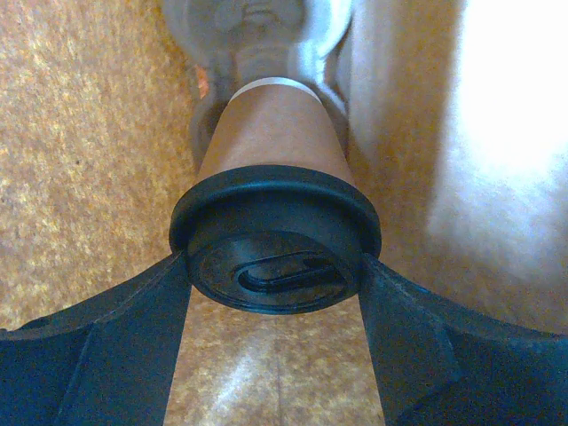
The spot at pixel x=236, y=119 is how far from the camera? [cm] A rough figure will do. 19 cm
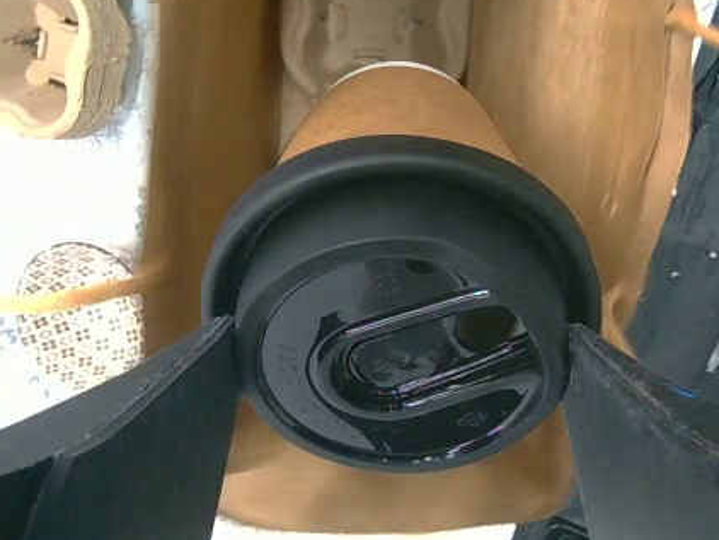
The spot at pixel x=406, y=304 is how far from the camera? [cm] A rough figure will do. 13 cm
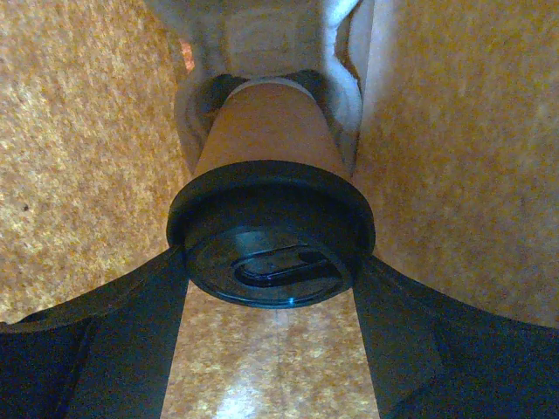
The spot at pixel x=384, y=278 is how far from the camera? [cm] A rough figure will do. 12 cm
